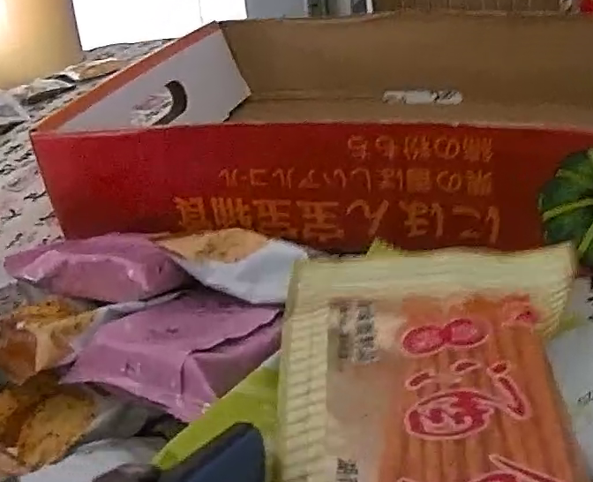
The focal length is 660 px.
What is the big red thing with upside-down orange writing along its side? An open cardboard box
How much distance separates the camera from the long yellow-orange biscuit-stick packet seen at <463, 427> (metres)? 0.146 meters
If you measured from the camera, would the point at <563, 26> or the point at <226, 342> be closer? the point at <226, 342>
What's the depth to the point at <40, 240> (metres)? 0.380 meters
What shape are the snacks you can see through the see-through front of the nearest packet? Long, thin sticks
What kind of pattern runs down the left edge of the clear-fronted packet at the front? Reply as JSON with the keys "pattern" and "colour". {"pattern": "stripes", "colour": "pale yellow"}
